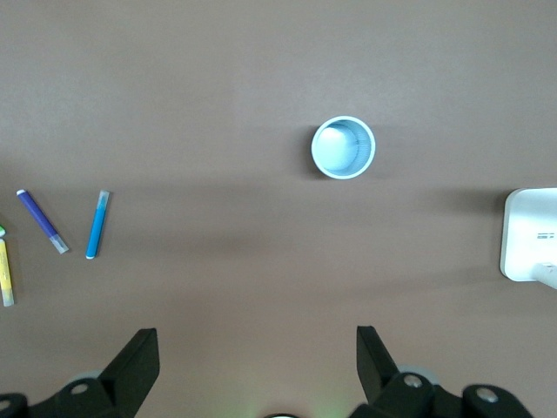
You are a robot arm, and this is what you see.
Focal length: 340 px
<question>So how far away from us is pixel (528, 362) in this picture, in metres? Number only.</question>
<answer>0.655</answer>
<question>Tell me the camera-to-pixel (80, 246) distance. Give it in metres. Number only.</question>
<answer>0.620</answer>
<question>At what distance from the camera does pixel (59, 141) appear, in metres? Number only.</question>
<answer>0.581</answer>
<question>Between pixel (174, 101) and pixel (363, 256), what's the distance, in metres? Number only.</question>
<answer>0.428</answer>
